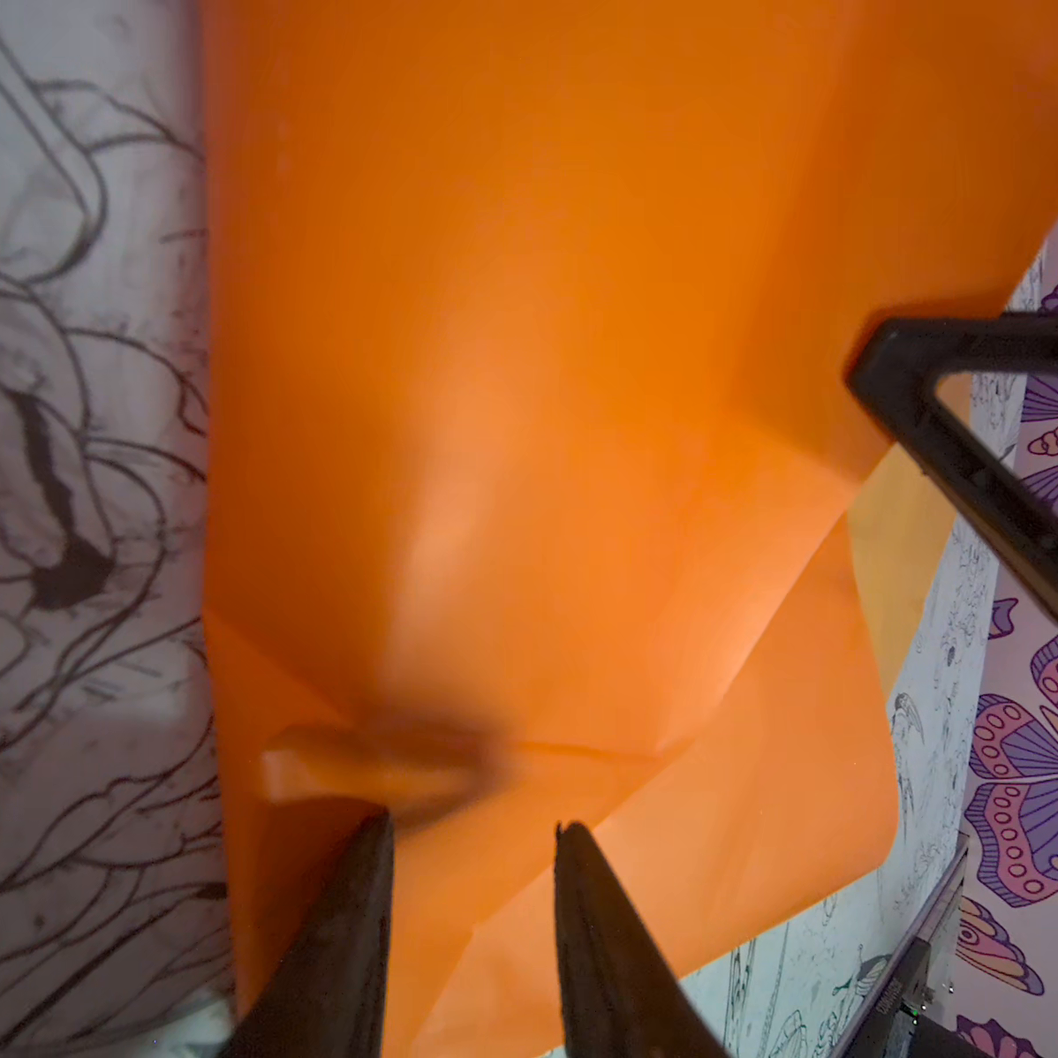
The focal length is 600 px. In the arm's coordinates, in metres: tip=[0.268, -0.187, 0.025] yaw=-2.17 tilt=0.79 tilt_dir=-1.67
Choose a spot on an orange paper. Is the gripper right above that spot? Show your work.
Orange paper: pixel (571, 230)
Where the gripper would land: (428, 833)
Gap right in the picture ≈ 0.006 m
Gap up in the picture ≈ 0.087 m
Picture right, in the arm's axes = (cos(yaw), sin(yaw)) = (cos(-2.17), sin(-2.17)) = (-0.564, -0.826)
Picture up, in the arm's axes = (-sin(yaw), cos(yaw)) = (0.826, -0.564)
Move = gap right * picture right + gap up * picture up = 0.006 * (-0.564, -0.826) + 0.087 * (0.826, -0.564) = (0.068, -0.054) m
New position = tip + move = (0.268, -0.187) + (0.068, -0.054) = (0.336, -0.241) m
Length of the move = sqrt(0.068^2 + (-0.054)^2) = 0.087 m
Lined up (within 0.02 m)? 0.087 >= 0.02, so no
